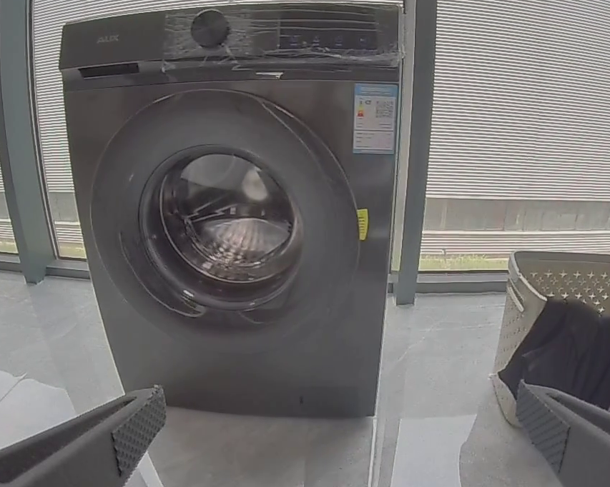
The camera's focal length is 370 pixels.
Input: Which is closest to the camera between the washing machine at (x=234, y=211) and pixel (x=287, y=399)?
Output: the washing machine at (x=234, y=211)
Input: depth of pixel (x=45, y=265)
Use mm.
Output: approx. 1434 mm
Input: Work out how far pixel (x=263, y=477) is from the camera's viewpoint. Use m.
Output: approx. 0.685 m
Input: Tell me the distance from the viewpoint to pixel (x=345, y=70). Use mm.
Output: approx. 523 mm
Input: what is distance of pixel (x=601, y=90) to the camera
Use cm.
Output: approx. 105.9 cm
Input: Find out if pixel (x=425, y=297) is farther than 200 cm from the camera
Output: no
